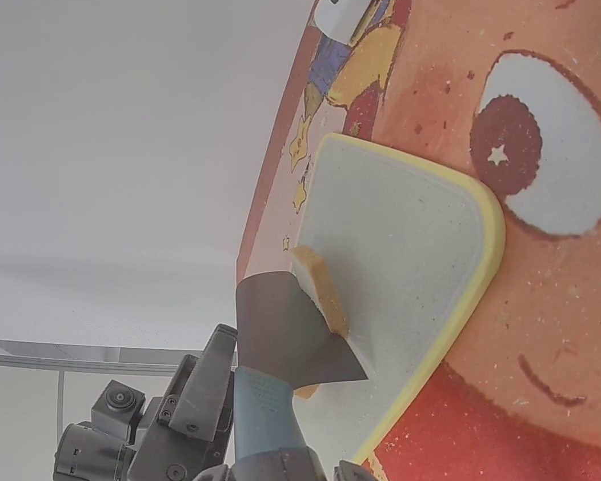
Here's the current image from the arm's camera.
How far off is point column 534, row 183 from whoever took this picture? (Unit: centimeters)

8.1 cm.

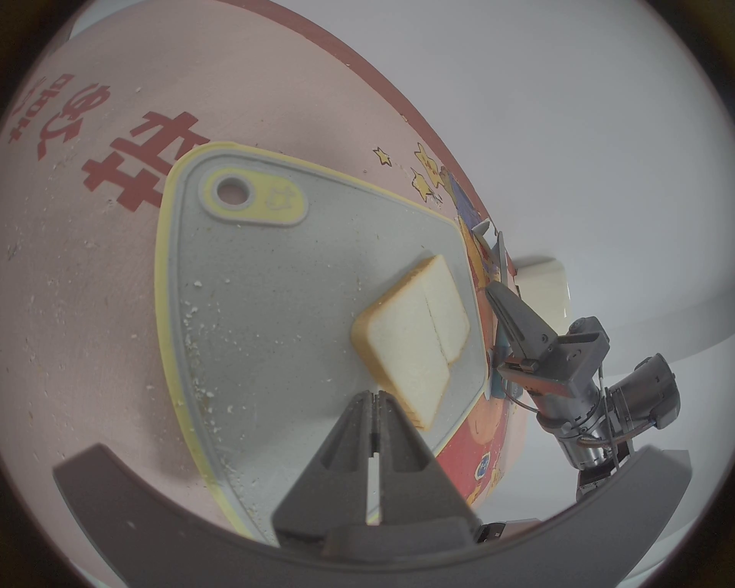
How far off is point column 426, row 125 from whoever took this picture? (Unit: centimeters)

27.3 cm.

